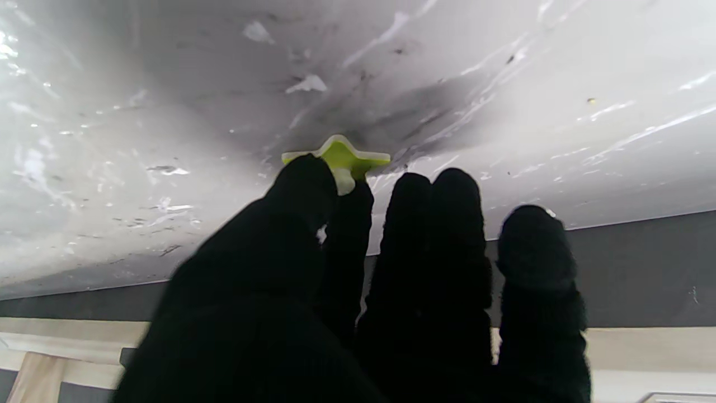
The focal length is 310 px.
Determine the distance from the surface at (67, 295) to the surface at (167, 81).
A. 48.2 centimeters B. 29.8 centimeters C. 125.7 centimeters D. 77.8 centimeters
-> D. 77.8 centimeters
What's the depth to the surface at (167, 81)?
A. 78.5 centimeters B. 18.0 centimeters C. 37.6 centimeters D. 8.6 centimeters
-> D. 8.6 centimeters
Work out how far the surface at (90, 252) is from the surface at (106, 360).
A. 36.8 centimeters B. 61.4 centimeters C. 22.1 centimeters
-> A. 36.8 centimeters
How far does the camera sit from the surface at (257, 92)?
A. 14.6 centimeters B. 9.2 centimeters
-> B. 9.2 centimeters
